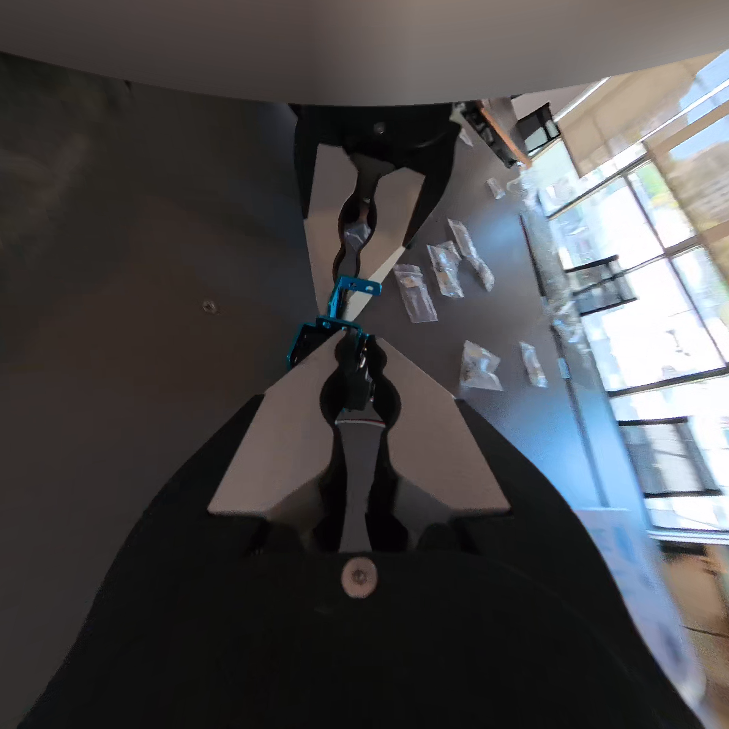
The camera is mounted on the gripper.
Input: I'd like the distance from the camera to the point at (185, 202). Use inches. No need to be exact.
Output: 7 inches
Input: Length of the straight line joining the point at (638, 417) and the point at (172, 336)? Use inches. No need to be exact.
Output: 150 inches
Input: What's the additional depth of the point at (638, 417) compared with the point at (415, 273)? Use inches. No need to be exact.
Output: 100 inches
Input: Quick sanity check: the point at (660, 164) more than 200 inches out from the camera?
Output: no
